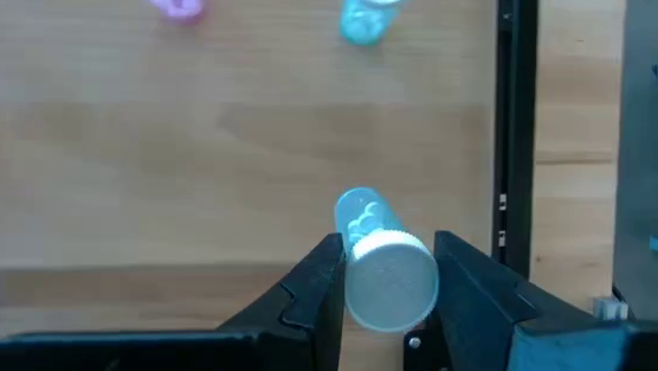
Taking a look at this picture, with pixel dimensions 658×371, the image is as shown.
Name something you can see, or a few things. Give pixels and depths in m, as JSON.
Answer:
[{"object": "pale blue bottle", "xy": [375, 260], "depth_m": 0.091}, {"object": "light-wood shelf", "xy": [109, 147], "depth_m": 0.193}]

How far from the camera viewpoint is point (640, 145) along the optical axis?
119.5 centimetres

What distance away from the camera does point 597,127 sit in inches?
13.67

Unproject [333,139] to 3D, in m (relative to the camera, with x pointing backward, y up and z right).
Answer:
(-0.195, 0.023, 0.003)

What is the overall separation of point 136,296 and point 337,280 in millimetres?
329

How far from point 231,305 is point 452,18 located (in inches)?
11.56

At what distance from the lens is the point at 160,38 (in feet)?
0.63

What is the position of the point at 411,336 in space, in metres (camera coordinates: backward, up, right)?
(-0.332, -0.132, 0.073)

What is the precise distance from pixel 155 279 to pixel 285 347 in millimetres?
346

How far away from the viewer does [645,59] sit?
1177mm

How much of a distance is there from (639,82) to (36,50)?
1554mm

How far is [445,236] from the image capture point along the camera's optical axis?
10.1 centimetres

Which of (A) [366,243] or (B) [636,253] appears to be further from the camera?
(B) [636,253]

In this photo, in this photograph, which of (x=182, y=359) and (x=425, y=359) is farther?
(x=425, y=359)

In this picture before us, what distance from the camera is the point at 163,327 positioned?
35.2cm

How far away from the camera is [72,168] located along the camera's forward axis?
0.633 feet

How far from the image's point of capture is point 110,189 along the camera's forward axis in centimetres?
19.4

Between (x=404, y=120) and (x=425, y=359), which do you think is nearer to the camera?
(x=404, y=120)
